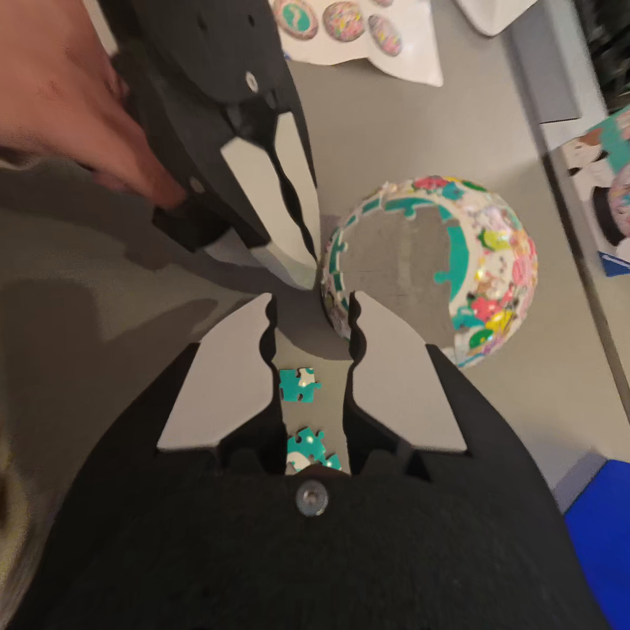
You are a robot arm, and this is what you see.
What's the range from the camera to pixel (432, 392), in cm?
Roughly 7 centimeters from the viewpoint.

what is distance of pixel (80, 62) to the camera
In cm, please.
Somewhere near 9 centimeters.

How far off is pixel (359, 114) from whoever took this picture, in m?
Approximately 0.27 meters.

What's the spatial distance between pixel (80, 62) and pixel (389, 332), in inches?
It's about 6 inches.

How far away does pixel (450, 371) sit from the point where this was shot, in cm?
Roughly 8 centimeters.

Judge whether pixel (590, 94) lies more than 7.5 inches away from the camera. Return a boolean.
true

